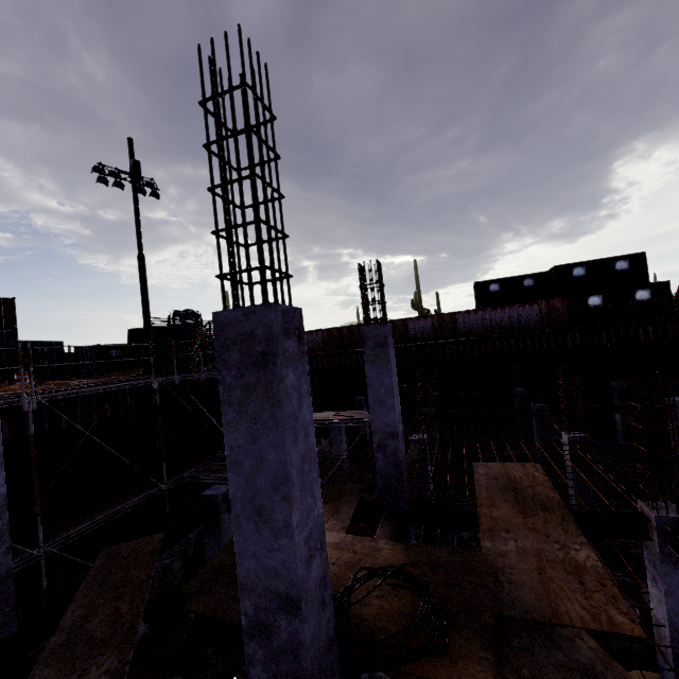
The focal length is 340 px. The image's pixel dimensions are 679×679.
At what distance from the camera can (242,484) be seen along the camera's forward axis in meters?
2.94

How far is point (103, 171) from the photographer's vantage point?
633 inches

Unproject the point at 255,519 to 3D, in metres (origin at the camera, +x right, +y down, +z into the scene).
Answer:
(-0.72, 1.54, 2.90)

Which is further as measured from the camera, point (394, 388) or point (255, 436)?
point (394, 388)

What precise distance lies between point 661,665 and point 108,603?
1003 centimetres

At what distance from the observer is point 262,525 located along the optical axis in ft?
9.45

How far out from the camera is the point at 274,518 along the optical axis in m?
2.84

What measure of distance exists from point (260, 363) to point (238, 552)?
5.48 ft

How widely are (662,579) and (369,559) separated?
5.25 metres

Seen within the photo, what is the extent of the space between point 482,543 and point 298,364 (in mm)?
5198

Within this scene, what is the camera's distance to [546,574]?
199 inches

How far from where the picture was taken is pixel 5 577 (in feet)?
15.9

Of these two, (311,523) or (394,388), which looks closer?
(311,523)

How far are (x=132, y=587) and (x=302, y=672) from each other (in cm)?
469

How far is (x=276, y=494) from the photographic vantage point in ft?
9.30

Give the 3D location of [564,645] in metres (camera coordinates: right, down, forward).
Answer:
(2.60, 3.53, 3.92)

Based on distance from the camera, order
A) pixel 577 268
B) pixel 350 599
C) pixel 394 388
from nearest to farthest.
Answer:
pixel 350 599 < pixel 394 388 < pixel 577 268

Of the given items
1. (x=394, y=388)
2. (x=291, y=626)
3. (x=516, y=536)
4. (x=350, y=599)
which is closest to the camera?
(x=291, y=626)

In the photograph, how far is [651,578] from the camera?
252 inches

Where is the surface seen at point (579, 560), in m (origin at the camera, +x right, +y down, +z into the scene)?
(3.72, 3.43, 5.26)

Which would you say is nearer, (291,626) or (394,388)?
(291,626)

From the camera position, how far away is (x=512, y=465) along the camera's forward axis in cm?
923

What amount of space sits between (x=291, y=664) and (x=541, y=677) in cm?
280
